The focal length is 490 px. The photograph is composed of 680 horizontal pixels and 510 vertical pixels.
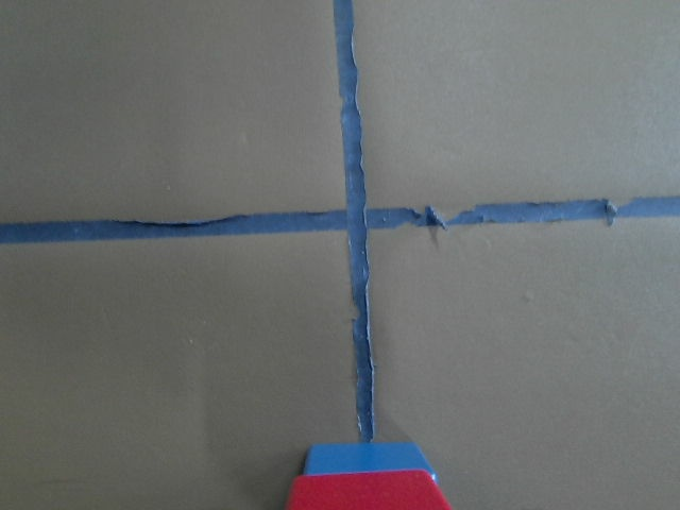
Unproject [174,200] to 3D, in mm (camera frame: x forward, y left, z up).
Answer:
(242, 81, 28)

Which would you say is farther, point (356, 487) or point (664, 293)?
point (664, 293)

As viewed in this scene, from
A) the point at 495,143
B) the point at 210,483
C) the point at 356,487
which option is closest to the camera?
the point at 356,487

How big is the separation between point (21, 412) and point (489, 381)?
219mm

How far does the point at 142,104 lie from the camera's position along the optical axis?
247 mm

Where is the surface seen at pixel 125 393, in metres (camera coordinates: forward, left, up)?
(0.231, 0.100, -0.063)

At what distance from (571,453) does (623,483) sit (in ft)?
0.093

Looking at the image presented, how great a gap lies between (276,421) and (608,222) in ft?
0.618

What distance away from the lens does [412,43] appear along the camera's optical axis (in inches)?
10.00

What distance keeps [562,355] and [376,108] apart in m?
0.151

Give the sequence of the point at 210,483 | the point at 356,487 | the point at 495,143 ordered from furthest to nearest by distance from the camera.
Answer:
the point at 495,143
the point at 210,483
the point at 356,487

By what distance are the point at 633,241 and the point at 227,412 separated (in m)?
0.214

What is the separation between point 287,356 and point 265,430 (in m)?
0.035

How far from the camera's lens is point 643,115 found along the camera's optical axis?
25.2 centimetres

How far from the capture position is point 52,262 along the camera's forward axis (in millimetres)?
237

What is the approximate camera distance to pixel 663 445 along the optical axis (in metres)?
0.234

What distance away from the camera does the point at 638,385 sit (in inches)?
9.32

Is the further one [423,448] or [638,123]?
[638,123]

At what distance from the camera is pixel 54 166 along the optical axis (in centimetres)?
24.2

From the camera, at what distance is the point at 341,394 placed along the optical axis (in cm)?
23.3

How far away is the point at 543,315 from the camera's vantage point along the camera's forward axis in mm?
239

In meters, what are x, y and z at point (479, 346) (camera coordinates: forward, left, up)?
(0.237, -0.067, -0.043)
